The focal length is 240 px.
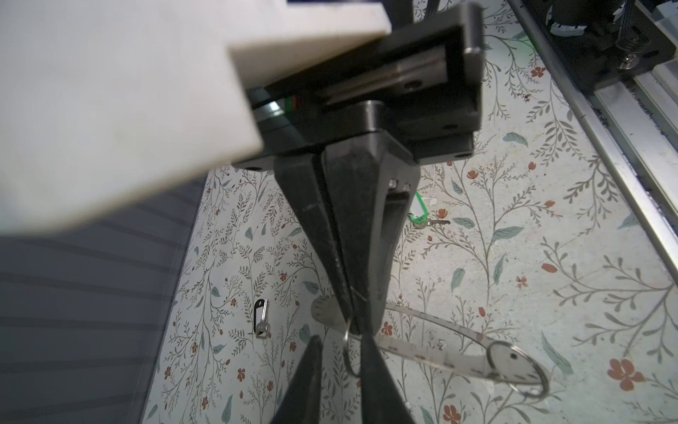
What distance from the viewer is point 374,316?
0.333 ft

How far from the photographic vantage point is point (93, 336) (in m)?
0.424

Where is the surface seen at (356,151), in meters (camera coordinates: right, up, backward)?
(0.005, 0.018, -0.076)

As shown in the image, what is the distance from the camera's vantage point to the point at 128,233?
0.499m

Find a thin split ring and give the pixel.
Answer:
(346, 352)

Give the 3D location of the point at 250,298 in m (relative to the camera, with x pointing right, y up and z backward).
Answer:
(-0.149, -0.135, -0.399)

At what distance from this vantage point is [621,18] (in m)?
0.254

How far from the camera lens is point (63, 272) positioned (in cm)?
40.9

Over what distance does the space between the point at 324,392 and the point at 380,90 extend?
314 mm

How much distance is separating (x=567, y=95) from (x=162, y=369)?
0.734 metres

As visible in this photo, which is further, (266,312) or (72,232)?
(72,232)

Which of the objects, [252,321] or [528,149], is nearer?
[528,149]

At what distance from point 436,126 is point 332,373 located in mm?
290

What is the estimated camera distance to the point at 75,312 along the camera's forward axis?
0.411 metres

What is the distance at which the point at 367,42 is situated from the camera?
0.073 m

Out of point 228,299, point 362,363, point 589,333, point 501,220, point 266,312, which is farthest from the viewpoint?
point 228,299

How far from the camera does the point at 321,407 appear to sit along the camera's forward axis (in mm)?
277

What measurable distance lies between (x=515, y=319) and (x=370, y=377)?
21.9cm
